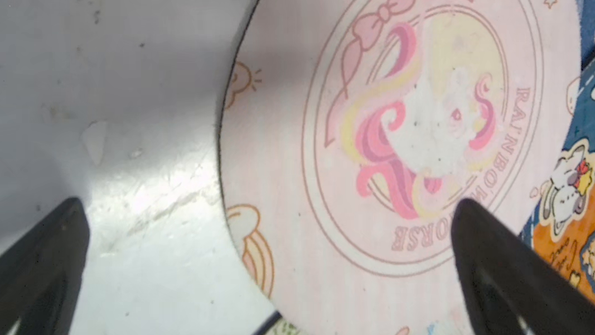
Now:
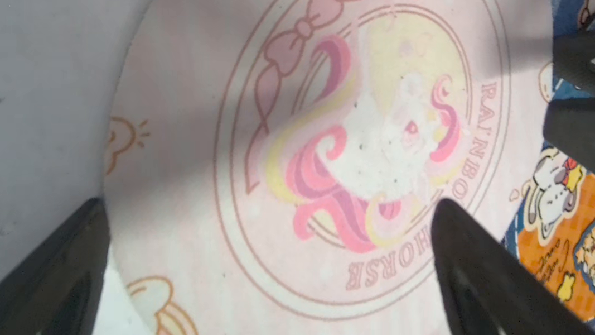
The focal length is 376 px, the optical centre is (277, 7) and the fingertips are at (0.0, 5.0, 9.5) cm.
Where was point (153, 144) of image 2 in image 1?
[262, 90]
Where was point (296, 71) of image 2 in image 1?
[374, 48]
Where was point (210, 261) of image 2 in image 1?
[290, 200]
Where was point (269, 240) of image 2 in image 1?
[336, 191]
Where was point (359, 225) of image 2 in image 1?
[407, 194]
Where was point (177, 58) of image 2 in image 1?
[289, 22]
